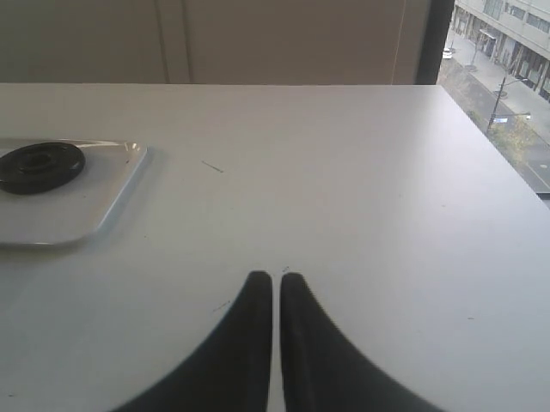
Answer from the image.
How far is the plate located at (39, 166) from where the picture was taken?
0.464 metres
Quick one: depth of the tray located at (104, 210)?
0.418 metres
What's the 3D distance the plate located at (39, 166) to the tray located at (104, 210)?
0.110 metres
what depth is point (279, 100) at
0.650 metres
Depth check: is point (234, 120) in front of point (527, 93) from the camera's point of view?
yes
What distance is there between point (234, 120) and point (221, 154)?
0.101 metres
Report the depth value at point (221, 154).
0.508 metres
